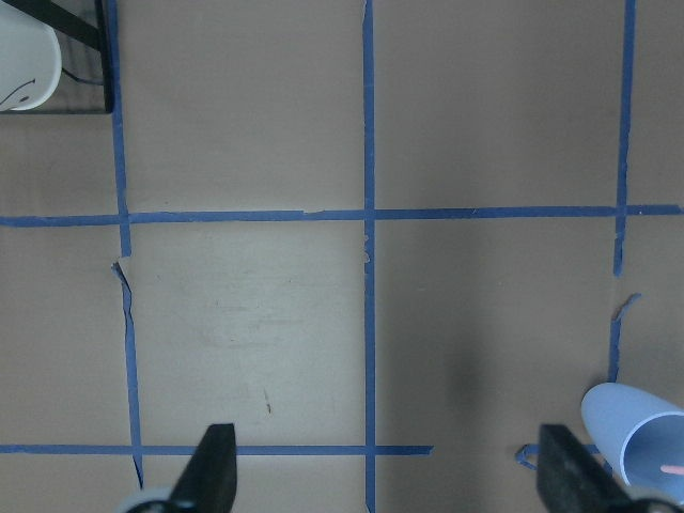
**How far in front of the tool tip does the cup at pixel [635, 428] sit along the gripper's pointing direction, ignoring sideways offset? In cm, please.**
22.2cm.

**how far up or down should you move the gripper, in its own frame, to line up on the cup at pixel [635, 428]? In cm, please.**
10.2cm down.

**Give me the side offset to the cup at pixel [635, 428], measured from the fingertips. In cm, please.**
21.5cm right.

